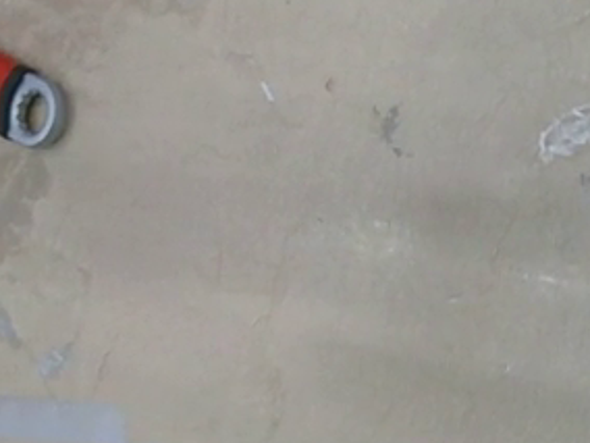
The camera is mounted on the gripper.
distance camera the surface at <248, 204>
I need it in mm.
About 348 millimeters
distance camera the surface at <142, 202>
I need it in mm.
About 377 millimeters
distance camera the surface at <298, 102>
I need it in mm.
About 339 millimeters
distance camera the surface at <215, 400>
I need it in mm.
About 352 millimeters
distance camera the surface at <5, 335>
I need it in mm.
About 419 millimeters
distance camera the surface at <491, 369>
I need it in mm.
About 295 millimeters
